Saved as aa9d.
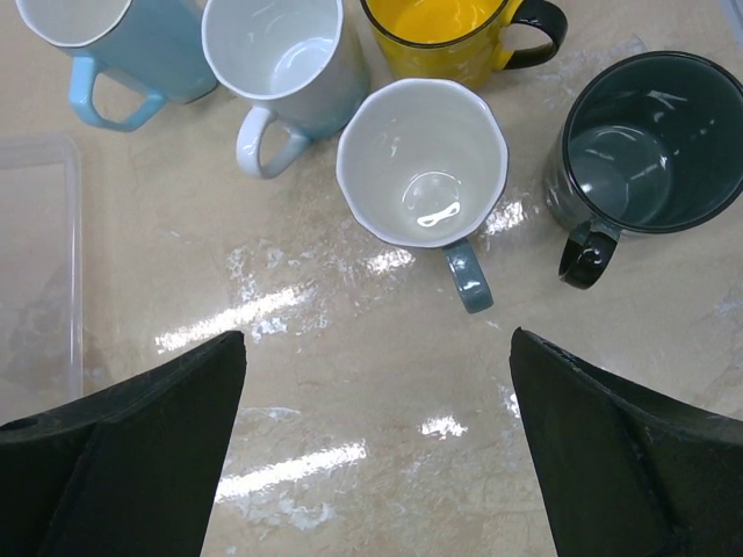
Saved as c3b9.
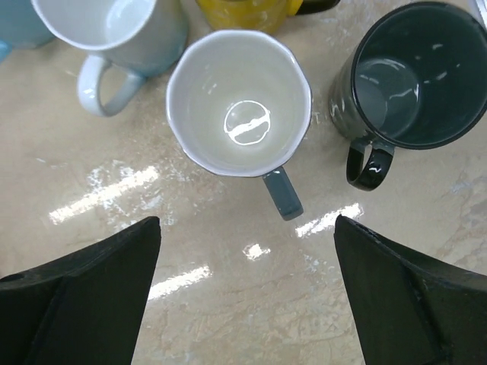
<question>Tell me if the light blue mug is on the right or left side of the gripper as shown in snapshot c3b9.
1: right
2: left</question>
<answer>2</answer>
